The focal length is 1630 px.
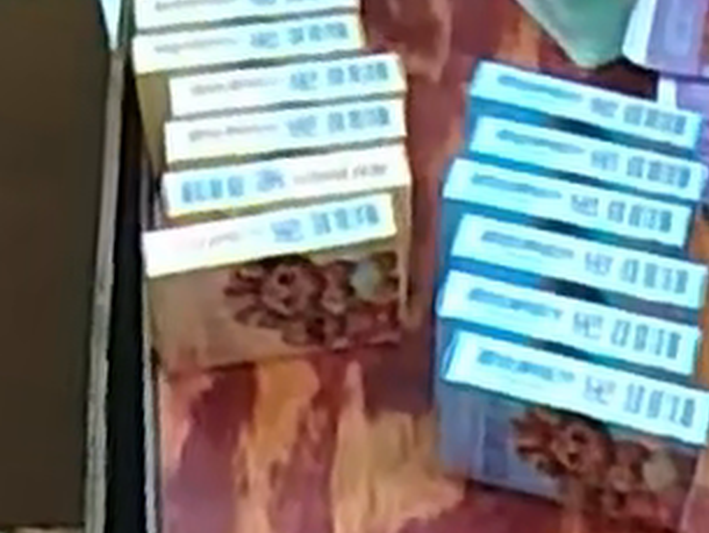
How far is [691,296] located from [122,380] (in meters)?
0.220

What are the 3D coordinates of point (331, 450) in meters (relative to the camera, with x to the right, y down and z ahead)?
(-0.009, 0.070, 0.624)

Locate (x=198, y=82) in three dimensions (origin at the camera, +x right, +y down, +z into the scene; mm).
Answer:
(-62, -73, 655)

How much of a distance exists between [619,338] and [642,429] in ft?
0.126

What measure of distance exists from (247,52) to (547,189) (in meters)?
0.140

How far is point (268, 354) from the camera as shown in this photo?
649 millimetres

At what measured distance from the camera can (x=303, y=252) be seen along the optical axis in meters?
0.604

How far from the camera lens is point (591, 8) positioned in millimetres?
755

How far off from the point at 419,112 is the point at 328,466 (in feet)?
0.631

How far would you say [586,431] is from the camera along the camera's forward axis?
22.06 inches

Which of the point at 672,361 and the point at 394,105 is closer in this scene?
the point at 672,361

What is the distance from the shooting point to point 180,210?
2.040ft

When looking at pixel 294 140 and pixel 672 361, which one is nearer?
pixel 672 361

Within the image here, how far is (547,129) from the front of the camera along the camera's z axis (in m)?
0.637

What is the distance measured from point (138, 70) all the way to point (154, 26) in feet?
0.085

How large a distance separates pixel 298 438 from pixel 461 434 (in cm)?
7.5

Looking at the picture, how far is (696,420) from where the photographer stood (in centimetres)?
55.1

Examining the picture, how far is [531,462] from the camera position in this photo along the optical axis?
0.581 m

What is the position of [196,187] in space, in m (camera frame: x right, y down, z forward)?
(-0.060, -0.030, 0.624)

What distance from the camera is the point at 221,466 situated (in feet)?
2.050
